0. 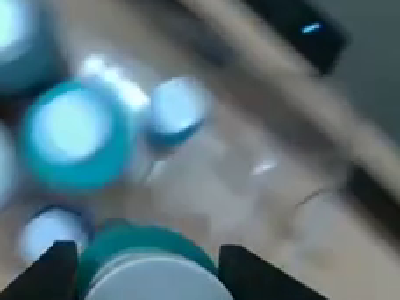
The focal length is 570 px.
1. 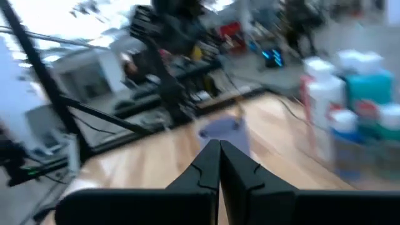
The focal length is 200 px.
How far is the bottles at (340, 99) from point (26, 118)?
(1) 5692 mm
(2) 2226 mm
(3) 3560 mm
(3) 3560 mm
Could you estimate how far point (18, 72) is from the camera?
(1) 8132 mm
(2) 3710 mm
(2) 3710 mm
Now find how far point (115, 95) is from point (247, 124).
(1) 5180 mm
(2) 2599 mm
(1) 5180 mm
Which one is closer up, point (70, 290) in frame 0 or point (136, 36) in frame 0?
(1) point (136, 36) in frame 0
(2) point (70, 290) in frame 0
(2) point (70, 290) in frame 0
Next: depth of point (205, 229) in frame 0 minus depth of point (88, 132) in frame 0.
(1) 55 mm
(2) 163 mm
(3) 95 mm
(2) 163 mm
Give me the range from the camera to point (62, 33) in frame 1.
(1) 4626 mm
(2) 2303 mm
(1) 4626 mm
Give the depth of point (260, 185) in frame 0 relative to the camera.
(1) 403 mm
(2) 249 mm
(1) 403 mm
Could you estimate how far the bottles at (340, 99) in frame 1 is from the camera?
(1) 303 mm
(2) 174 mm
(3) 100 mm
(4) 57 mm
(1) 303 mm
